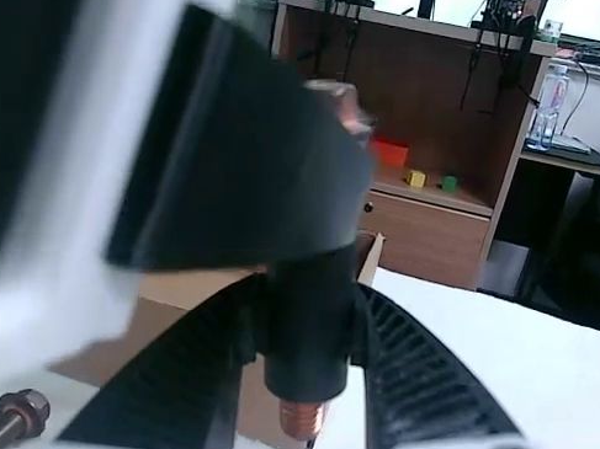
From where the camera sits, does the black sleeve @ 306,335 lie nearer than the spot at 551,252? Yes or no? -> Yes
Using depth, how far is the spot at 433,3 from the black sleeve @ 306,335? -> 1.44 m
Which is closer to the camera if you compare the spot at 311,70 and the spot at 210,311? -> The spot at 210,311
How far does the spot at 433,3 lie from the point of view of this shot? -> 1.39 m
